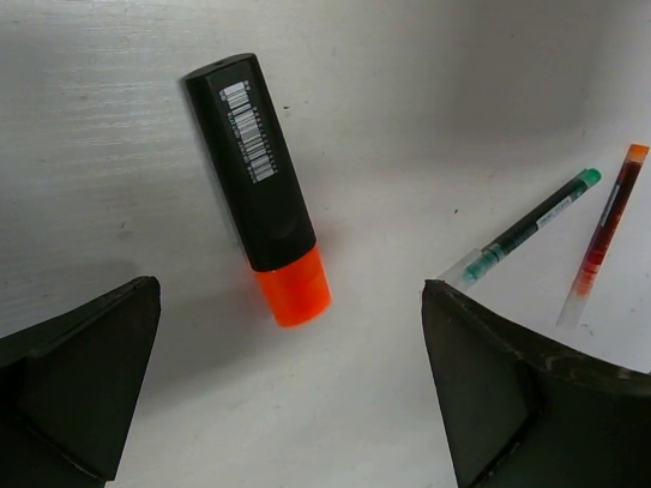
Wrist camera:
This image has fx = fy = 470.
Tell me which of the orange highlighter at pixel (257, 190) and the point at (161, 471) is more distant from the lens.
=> point at (161, 471)
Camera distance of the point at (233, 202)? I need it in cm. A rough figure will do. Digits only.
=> 16
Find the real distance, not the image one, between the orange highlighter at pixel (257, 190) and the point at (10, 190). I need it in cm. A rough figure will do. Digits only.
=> 7
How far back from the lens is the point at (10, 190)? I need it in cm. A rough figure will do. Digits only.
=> 13
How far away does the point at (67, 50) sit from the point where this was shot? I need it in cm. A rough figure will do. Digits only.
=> 12
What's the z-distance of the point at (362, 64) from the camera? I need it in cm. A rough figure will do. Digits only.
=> 18
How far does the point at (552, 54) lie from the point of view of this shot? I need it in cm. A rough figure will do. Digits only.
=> 23
